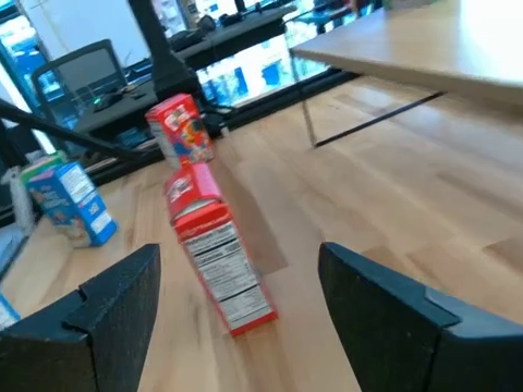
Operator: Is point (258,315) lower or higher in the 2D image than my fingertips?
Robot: Lower.
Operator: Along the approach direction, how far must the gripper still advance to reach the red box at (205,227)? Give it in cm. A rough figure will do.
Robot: 12
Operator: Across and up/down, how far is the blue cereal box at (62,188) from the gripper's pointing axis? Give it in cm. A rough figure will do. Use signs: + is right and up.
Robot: [-21, -10]
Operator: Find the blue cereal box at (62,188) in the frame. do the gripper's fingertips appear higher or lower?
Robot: Lower.
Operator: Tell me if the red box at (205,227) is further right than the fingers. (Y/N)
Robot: N.
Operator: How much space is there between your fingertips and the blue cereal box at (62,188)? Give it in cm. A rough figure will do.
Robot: 42
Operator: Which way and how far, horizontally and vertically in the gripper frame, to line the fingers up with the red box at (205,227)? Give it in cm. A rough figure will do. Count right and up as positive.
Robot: [-1, -5]
